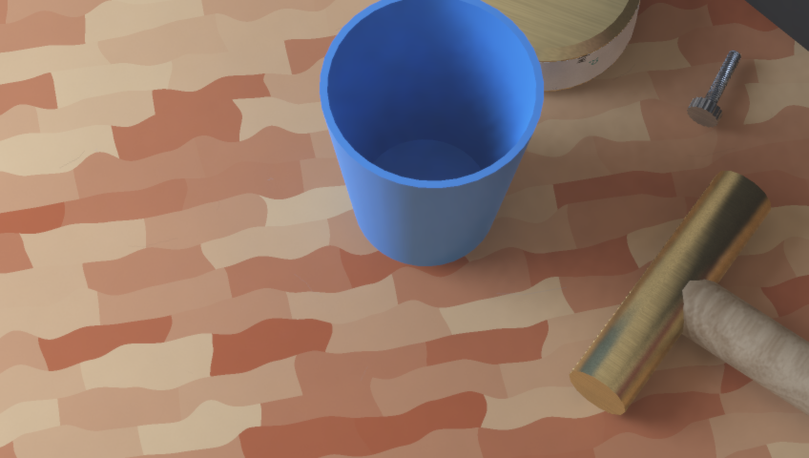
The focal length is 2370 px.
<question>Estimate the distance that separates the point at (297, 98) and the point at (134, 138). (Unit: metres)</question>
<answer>0.072 m</answer>
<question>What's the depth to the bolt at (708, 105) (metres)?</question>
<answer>1.001 m</answer>
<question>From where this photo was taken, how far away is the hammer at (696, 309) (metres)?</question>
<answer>0.951 m</answer>
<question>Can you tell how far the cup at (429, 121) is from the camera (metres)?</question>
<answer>0.992 m</answer>
